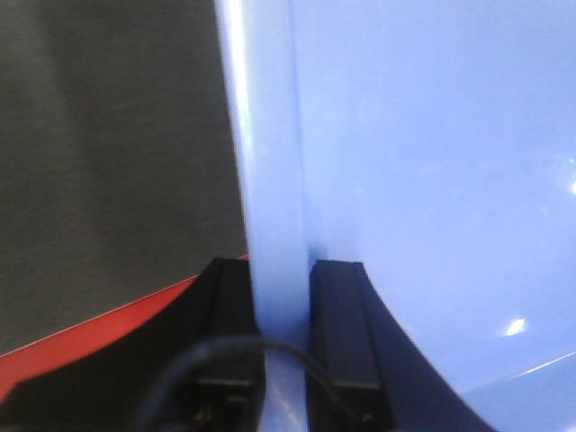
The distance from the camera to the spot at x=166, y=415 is 6.4 cm.
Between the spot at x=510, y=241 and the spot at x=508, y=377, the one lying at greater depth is the spot at x=508, y=377.
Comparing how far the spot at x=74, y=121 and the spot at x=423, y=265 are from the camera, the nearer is the spot at x=423, y=265.
